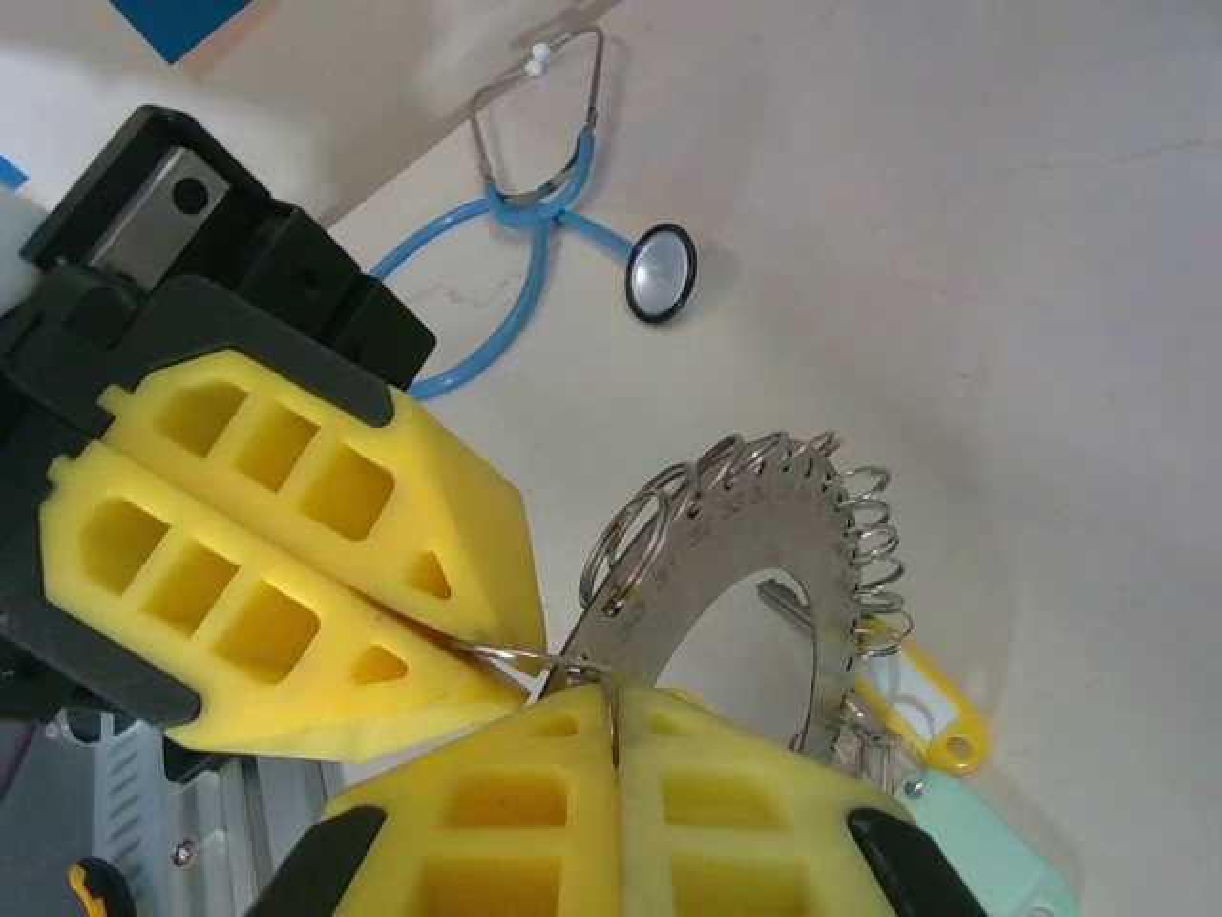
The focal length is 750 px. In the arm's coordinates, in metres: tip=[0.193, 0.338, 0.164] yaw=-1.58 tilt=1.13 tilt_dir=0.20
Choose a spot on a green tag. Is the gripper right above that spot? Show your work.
Green tag: pixel (993, 858)
Going straight down, the gripper lands at: (833, 871)
Gap right in the image: about 0.041 m
Gap up in the image: about 0.001 m
Image right, in the arm's axes = (cos(yaw), sin(yaw)) = (cos(-1.58), sin(-1.58)) = (-0.009, -1.000)
Image up, in the arm's axes = (-sin(yaw), cos(yaw)) = (1.000, -0.009)
Move = gap right * image right + gap up * image up = 0.041 * (-0.009, -1.000) + 0.001 * (1.000, -0.009) = (0.001, -0.041) m
Goal = tip + move = (0.193, 0.338) + (0.001, -0.041) = (0.194, 0.297) m
Distance to move = sqrt(0.001^2 + (-0.041)^2) = 0.041 m
Lined up (within 0.02 m)? 0.041 >= 0.02, so no
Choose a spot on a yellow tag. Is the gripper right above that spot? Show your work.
Yellow tag: pixel (927, 698)
Going straight down, the gripper lands at: (833, 871)
Gap right in the image: about 0.035 m
Gap up in the image: about 0.043 m
Image right, in the arm's axes = (cos(yaw), sin(yaw)) = (cos(-1.58), sin(-1.58)) = (-0.009, -1.000)
Image up, in the arm's axes = (-sin(yaw), cos(yaw)) = (1.000, -0.009)
Move = gap right * image right + gap up * image up = 0.035 * (-0.009, -1.000) + 0.043 * (1.000, -0.009) = (0.043, -0.035) m
Goal = tip + move = (0.193, 0.338) + (0.043, -0.035) = (0.236, 0.303) m
Distance to move = sqrt(0.043^2 + (-0.035)^2) = 0.055 m
Lined up (within 0.02 m)? 0.055 >= 0.02, so no
